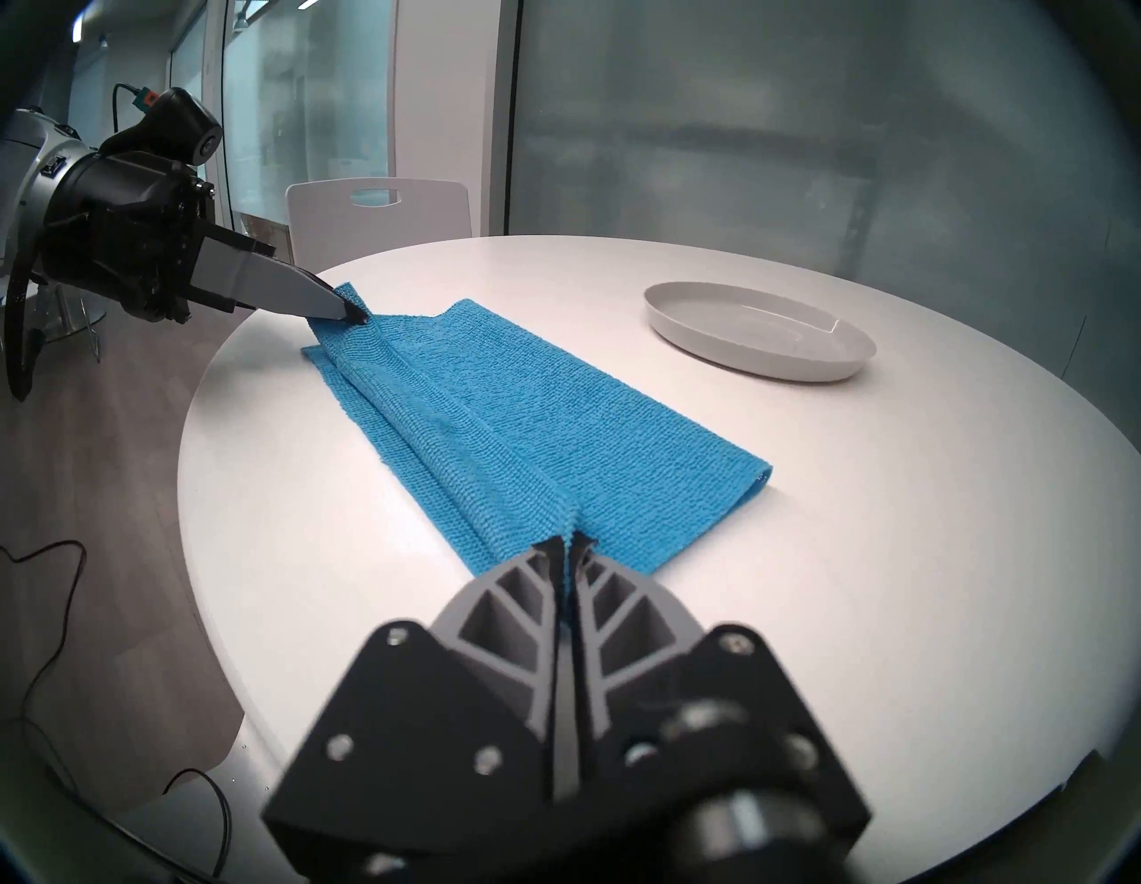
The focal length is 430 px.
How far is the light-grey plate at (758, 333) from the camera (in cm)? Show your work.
True size ≈ 17.4 cm
Edge pixels: (646, 303), (867, 361)
Apparent size = √((867 - 646)² + (361 - 303)²) = 228 px
Depth = focal length · true size / apparent size = 430 · 17.4 / 228 = 32.8 cm
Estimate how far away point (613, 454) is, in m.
0.182
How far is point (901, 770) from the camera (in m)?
0.085
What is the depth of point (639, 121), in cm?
92.9
